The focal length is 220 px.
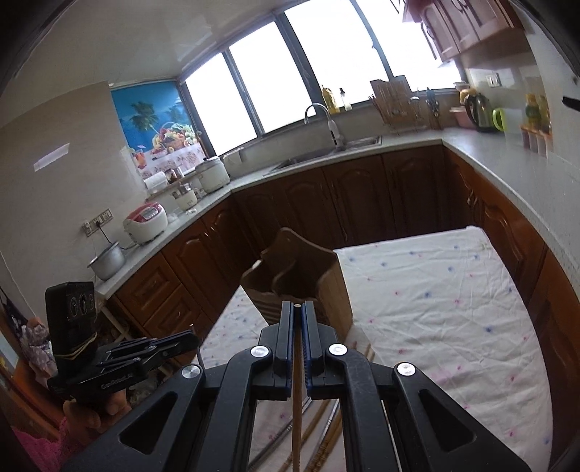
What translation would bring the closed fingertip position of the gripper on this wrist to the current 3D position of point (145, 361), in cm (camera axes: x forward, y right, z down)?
(0.5, -12.1, 5.5)

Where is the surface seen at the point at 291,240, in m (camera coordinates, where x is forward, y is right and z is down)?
(0.317, -0.003, -0.012)

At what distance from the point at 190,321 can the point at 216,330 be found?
818mm

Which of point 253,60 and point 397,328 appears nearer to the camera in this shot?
point 397,328

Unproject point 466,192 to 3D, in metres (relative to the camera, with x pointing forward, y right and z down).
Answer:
(0.657, 0.671, -0.218)

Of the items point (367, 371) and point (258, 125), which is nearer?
point (367, 371)

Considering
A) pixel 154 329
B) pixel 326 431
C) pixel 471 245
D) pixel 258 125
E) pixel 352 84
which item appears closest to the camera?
pixel 326 431

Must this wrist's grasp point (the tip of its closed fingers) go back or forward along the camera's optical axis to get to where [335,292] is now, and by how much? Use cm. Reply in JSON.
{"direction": "forward", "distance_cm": 16.3}

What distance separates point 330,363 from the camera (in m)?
0.073

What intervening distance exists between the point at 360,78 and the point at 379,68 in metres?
0.183

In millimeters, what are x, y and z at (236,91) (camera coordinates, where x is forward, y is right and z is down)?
(1678, -547, -1486)

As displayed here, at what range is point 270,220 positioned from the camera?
1521mm

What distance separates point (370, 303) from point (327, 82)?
1.768m

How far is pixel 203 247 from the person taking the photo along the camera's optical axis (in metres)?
1.272

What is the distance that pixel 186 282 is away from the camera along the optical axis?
1.141 meters

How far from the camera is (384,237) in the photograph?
4.241ft

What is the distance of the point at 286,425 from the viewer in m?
0.232

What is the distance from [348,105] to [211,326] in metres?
1.773

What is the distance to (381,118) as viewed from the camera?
4.262 ft

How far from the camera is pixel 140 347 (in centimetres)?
18.3

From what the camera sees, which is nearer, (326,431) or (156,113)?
(326,431)

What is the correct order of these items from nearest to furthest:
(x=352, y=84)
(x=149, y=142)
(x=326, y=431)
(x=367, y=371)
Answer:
(x=367, y=371) → (x=326, y=431) → (x=352, y=84) → (x=149, y=142)

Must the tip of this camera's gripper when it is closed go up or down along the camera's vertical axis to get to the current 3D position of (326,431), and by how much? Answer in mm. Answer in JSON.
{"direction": "down", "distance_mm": 192}

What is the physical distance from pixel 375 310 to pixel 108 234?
5.264ft

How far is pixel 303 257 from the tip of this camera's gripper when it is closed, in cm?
19.3

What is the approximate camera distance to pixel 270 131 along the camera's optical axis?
1781mm

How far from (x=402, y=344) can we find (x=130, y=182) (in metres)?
1.819
